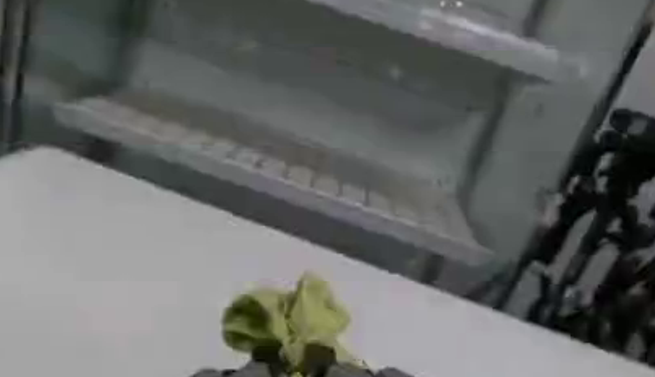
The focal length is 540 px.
### Next: the point at column 108, row 340 or the point at column 608, row 134, which is closer to the camera?
point at column 108, row 340

### Give me the depth of the point at column 337, row 132. Report lengths in meters. Number only.
1.41

### distance from the point at column 324, row 78 to the point at column 337, row 132? Report lengths in meters. Number only.
0.14

### Okay, the point at column 324, row 78 versus the point at column 109, row 260: which one's closer to the camera?
point at column 109, row 260

### Find the depth of the point at column 169, row 359. Report lengths in meters. Number only.
0.37

